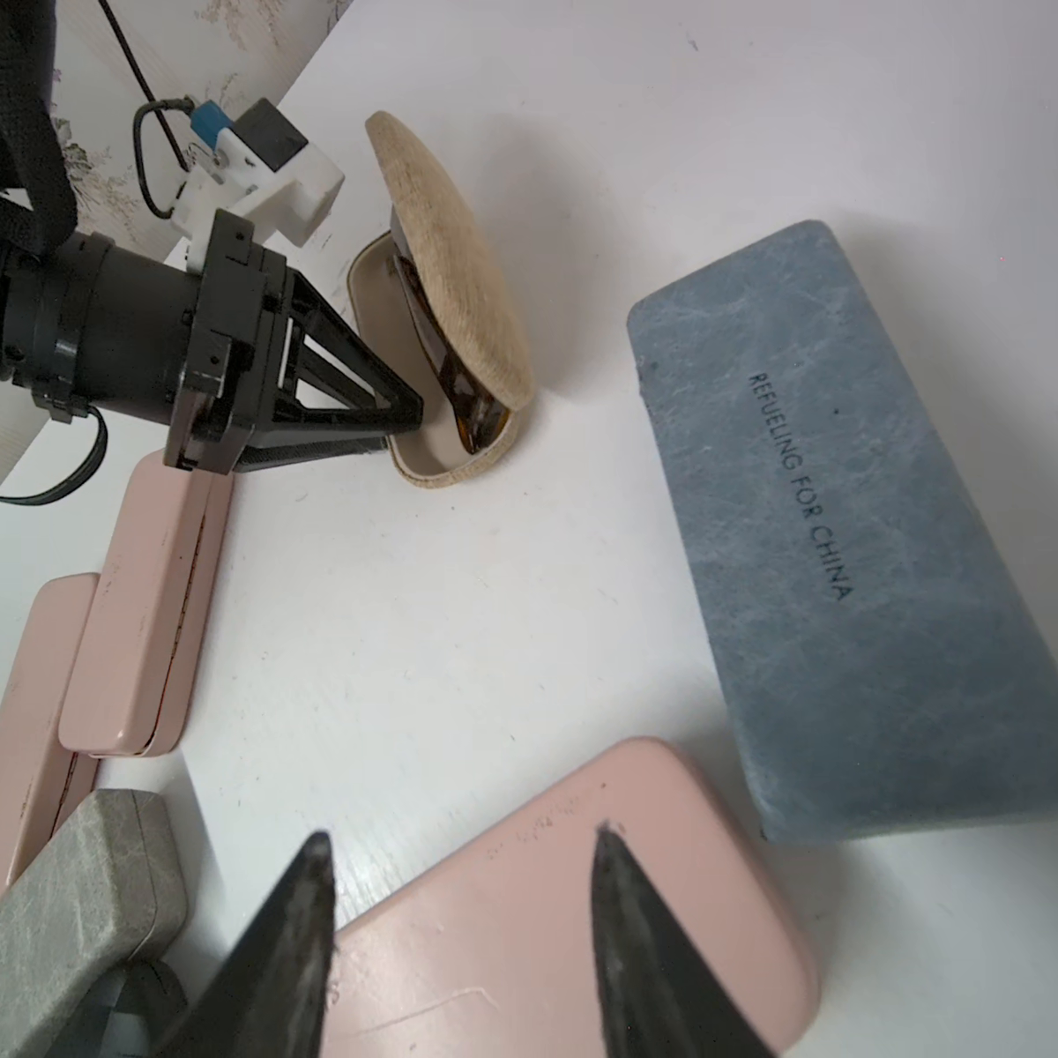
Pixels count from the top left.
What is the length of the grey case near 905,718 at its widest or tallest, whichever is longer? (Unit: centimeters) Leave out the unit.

15.5

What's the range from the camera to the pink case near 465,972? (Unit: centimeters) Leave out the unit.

16.4

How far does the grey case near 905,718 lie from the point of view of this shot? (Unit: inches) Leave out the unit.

5.2

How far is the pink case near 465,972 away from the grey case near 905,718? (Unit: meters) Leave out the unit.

0.127

